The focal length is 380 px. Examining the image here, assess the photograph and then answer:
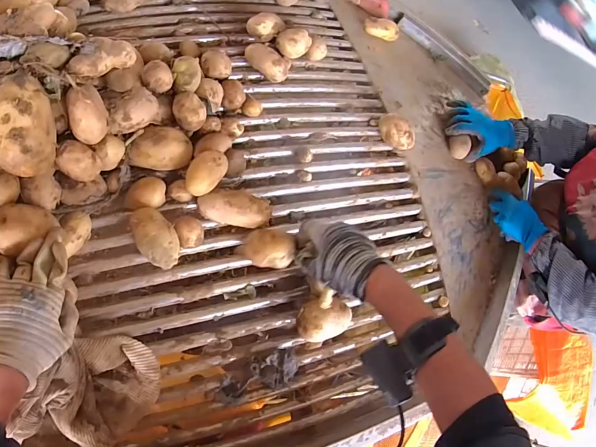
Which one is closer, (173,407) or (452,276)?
(173,407)

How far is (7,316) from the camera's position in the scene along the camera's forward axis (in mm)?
272

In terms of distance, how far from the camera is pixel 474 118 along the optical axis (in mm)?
738

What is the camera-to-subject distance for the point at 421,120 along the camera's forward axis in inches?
30.01

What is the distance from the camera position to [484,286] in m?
0.69

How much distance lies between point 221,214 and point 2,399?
1.119ft

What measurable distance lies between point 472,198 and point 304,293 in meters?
0.47

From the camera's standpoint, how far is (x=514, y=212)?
676mm

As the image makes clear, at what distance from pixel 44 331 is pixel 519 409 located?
5.495 ft

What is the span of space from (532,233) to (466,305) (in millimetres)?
207

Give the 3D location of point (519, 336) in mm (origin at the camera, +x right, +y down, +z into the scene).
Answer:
(1022, 420, 1401)

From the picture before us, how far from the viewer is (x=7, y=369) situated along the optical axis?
9.97 inches

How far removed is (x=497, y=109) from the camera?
101.9 centimetres

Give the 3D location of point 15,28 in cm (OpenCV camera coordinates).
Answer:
(-28.3, -23.9, 28.8)

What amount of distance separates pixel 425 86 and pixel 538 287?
0.49 m

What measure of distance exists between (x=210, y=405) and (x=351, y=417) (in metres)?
0.22

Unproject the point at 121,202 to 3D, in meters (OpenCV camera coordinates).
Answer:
(-0.228, -0.032, 0.452)

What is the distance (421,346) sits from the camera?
350mm

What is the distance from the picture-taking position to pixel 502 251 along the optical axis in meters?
0.76
